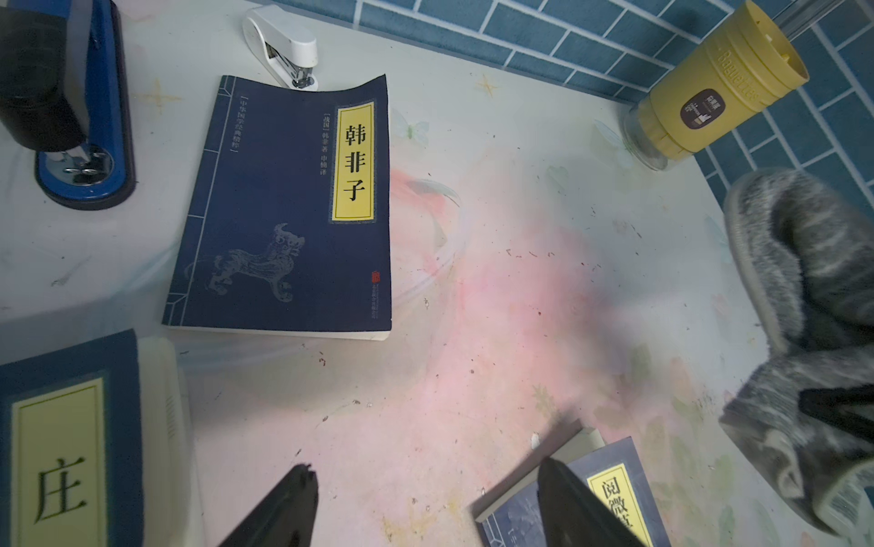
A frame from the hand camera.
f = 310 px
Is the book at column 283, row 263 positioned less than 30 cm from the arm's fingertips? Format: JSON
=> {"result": true}
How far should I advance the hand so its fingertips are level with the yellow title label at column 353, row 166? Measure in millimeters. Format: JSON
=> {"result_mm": 179}
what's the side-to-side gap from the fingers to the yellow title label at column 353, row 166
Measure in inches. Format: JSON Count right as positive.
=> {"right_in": -2.2}
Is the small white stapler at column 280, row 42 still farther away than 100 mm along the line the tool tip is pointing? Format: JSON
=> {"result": true}
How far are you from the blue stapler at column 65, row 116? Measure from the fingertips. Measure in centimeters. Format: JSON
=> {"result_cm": 22.0}
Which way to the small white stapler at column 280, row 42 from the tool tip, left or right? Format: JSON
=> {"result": "left"}
